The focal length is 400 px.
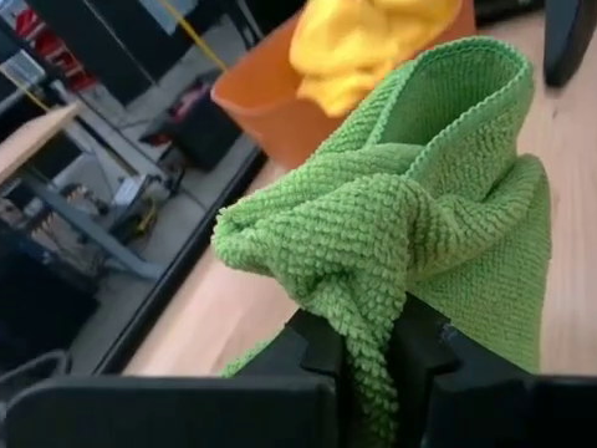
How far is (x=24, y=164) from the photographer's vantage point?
1.544 meters

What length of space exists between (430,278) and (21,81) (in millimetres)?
2867

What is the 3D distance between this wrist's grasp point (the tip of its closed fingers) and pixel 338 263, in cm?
3.3

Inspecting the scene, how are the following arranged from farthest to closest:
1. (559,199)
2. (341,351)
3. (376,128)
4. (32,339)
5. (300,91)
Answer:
1. (32,339)
2. (300,91)
3. (559,199)
4. (376,128)
5. (341,351)

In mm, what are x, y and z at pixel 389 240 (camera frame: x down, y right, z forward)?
(3, 18, 80)

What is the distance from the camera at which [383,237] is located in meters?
0.080

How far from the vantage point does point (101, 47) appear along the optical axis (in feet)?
16.401

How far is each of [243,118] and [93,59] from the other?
5.488 m

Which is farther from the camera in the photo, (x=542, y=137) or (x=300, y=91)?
(x=300, y=91)

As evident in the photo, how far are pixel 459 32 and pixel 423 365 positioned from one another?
0.418 metres

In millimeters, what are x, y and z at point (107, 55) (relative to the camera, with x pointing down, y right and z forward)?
(-2071, -2338, 5062)

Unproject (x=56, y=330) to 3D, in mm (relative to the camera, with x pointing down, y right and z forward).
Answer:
(555, -1257, 2143)

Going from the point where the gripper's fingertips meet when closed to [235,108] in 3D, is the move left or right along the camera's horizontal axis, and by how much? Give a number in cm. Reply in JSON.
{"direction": "left", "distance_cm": 7.4}

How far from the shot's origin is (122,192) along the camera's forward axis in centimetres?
315.2

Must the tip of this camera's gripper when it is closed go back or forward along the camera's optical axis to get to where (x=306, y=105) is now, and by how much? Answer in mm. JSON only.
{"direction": "forward", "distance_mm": 231}

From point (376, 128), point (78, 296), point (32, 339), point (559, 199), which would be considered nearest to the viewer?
point (376, 128)

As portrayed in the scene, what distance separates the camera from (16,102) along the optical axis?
2.307m

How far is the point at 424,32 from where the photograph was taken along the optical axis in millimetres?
432

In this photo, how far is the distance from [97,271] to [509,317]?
9.107 feet

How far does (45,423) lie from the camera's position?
36 millimetres

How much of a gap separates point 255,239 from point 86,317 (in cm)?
251.3

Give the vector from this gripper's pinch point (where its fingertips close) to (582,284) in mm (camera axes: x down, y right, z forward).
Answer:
(15, 152, 119)

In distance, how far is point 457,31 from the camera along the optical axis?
38.8 cm

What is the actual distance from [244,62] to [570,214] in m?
0.369

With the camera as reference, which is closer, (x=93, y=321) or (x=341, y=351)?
(x=341, y=351)

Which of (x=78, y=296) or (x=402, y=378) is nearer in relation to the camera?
(x=402, y=378)

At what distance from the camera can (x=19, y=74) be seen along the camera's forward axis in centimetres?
233.6
